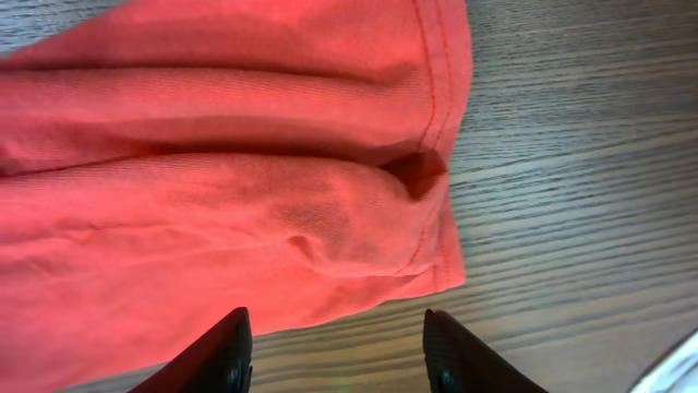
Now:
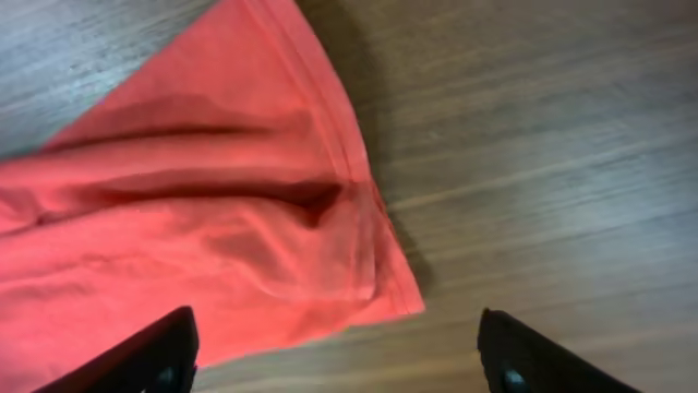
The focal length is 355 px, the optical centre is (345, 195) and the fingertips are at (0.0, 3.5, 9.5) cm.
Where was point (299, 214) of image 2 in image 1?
[396, 184]
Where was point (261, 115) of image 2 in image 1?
[360, 59]
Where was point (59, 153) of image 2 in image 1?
[54, 75]
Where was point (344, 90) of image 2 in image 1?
[470, 43]
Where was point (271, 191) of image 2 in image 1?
[349, 154]
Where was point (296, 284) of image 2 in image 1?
[366, 262]
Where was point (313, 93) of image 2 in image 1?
[438, 43]
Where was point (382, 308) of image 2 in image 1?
[423, 283]
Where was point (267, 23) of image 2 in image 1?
out of view
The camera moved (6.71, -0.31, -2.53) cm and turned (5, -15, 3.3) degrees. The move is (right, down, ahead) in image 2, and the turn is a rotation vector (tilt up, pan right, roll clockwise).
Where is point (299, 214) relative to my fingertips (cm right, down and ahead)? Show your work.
Same point in image 1: (396, 184)
Lens distortion: small
With the camera's turn undone = (396, 184) rotated by (-5, 15, -3.3) degrees = (497, 210)
Parallax in x = 497 − 299 = 198 px
Pixels from centre = 497 − 345 = 152 px
Depth = (focal length × move right − pixels from centre × move ahead) ÷ parallax = (355 × 6.71 − 152 × (-2.53)) ÷ 198 = (2382.05 − (-384.56)) ÷ 198 = 2766.61 ÷ 198 = 14.0 cm
Right of the camera = (x − centre x) × depth ÷ focal length = (299 − 345) × 14.0 ÷ 355 = -1.8 cm
Down from the camera = (y − centre y) × depth ÷ focal length = (214 − 195) × 14.0 ÷ 355 = 0.7 cm
Offset = (right, down, depth) − fingertips = (-1.8, 0.7, 14.0) − (0.0, 3.5, 9.5) = (-1.8, -2.8, 4.5) cm
Between the fingers? no
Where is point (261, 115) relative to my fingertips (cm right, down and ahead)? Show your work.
Same point in image 1: (360, 59)
Lens distortion: small
With the camera's turn undone = (360, 59) rotated by (-5, 15, -3.3) degrees = (447, 85)
Parallax in x = 447 − 261 = 186 px
Pixels from centre = 447 − 345 = 102 px
Depth = (focal length × move right − pixels from centre × move ahead) ÷ parallax = (355 × 6.71 − 102 × (-2.53)) ÷ 186 = (2382.05 − (-258.06)) ÷ 186 = 2640.11 ÷ 186 = 14.2 cm
Right of the camera = (x − centre x) × depth ÷ focal length = (261 − 345) × 14.2 ÷ 355 = -3.4 cm
Down from the camera = (y − centre y) × depth ÷ focal length = (115 − 195) × 14.2 ÷ 355 = -3.2 cm
Offset = (right, down, depth) − fingertips = (-3.4, -3.2, 14.2) − (0.0, 3.5, 9.5) = (-3.4, -6.7, 4.7) cm
Between the fingers? no
